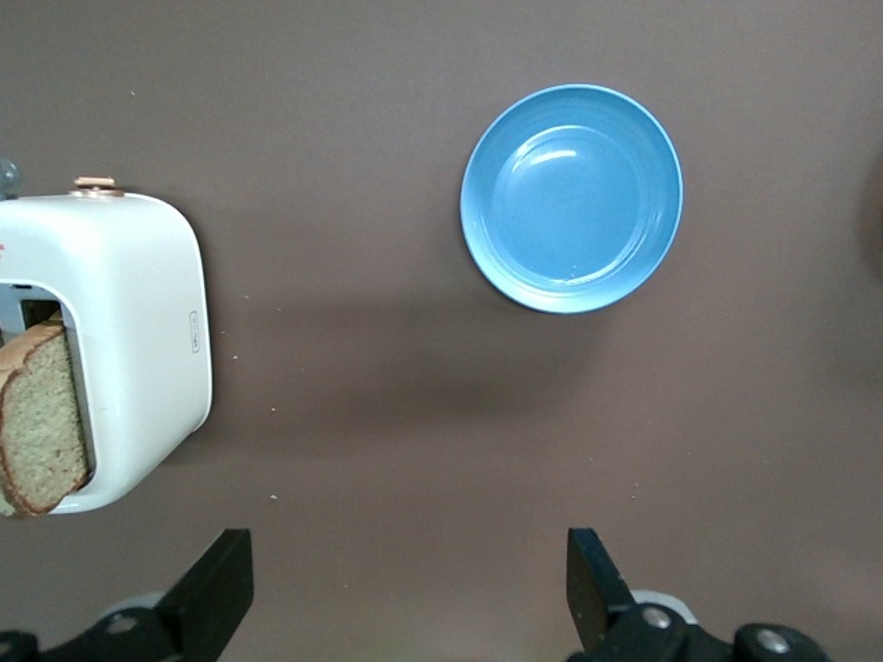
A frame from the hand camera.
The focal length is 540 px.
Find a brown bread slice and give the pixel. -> x=42, y=429
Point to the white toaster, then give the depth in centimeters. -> x=131, y=346, 38 cm
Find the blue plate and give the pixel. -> x=573, y=197
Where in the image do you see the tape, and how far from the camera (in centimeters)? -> Not in the image.
